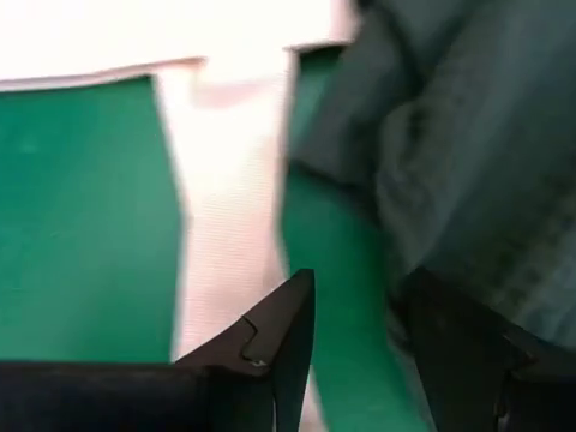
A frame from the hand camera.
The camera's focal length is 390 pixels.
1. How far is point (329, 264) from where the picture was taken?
11.4 centimetres.
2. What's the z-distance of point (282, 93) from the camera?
11.4 centimetres.
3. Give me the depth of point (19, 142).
11.0 centimetres.
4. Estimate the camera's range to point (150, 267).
11.1 centimetres.
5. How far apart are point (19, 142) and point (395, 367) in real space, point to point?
12.5 centimetres.
